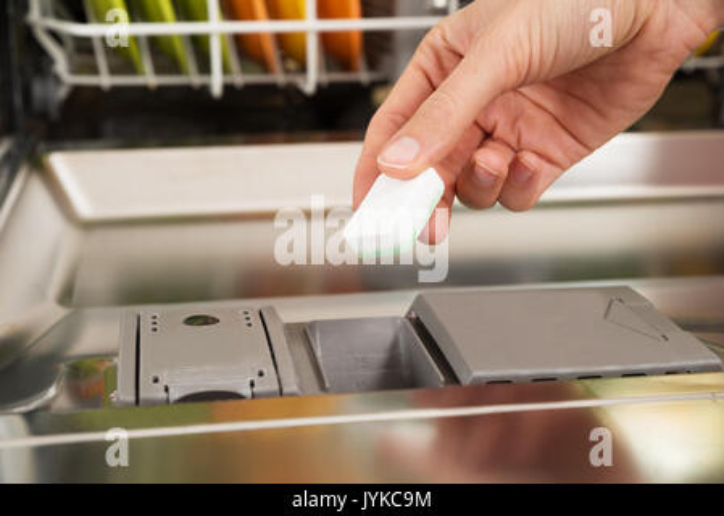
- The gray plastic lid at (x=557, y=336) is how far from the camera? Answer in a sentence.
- The gray plastic lid at (x=557, y=336) is at a depth of 0.483 m.
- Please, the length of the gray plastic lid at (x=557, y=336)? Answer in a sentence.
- The true length of the gray plastic lid at (x=557, y=336), not its pixel size, is 0.101 m.
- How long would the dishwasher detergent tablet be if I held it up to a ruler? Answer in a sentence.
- Tip to tip, the dishwasher detergent tablet measures about 0.034 m.
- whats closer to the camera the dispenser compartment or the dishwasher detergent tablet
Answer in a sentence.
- The nearer to the camera, of the dispenser compartment and the dishwasher detergent tablet, is the dishwasher detergent tablet.
